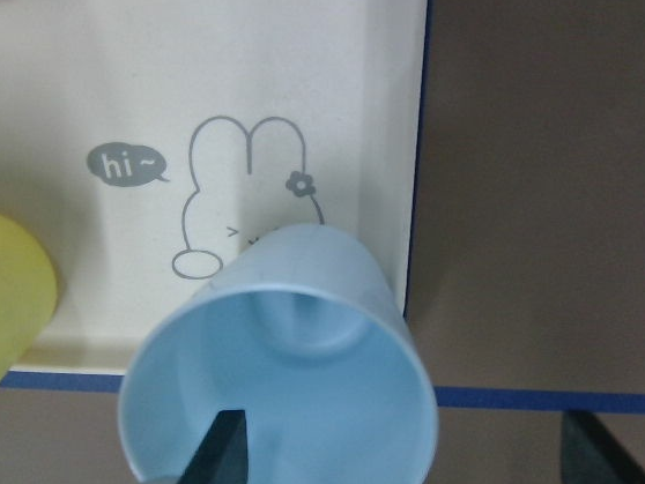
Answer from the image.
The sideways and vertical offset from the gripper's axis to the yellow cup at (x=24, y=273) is 130 millimeters left and 40 millimeters up.
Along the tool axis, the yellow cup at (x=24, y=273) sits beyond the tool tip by 27 millimeters.
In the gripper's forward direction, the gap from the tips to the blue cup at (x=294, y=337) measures 55 millimeters.
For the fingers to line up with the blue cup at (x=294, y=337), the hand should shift 42 millimeters left.
